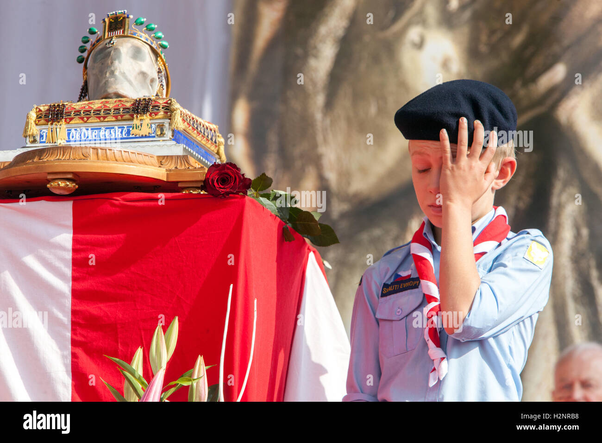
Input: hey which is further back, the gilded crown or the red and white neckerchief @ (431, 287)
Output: The gilded crown is further.
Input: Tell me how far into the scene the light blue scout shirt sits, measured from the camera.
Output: It's about 1.6 meters away.
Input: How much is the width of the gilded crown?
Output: That'd be about 0.2 meters.
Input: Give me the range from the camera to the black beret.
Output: Roughly 1.6 meters.
